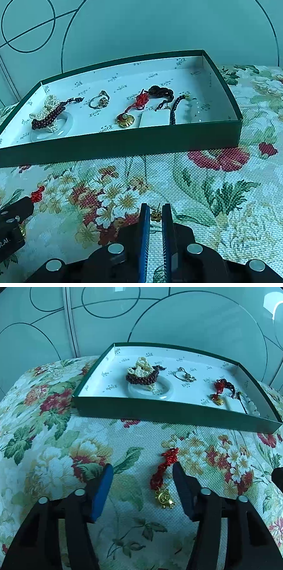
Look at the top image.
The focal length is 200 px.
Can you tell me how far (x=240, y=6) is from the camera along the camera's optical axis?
11.54 inches

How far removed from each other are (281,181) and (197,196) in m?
0.083

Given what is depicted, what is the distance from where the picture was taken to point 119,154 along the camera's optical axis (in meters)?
0.205

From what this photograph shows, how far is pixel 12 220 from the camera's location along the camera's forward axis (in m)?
0.107

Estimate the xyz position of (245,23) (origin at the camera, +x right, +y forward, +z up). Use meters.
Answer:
(0.205, 0.315, 0.251)

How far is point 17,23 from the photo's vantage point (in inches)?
12.93

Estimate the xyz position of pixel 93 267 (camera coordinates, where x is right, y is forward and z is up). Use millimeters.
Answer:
(-20, 63, -47)

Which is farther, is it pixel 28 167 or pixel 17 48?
pixel 17 48

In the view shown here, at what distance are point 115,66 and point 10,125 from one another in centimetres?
21.3

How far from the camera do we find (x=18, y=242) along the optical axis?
4.12 inches

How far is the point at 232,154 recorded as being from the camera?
0.599ft

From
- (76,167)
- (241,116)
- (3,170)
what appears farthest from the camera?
(3,170)

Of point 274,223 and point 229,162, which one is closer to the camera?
point 274,223

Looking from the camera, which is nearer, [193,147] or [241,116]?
[241,116]

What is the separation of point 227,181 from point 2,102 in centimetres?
60.2

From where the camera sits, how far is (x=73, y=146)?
0.201 meters

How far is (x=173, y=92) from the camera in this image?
0.931ft

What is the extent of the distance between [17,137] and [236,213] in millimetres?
332

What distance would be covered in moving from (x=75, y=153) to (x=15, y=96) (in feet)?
1.326

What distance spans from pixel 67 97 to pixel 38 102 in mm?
74

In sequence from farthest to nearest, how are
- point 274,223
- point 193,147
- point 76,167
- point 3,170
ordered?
point 3,170 → point 76,167 → point 193,147 → point 274,223

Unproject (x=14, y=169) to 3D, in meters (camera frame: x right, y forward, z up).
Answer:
(-0.177, 0.234, -0.034)

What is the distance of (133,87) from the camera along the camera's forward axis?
32.1 centimetres
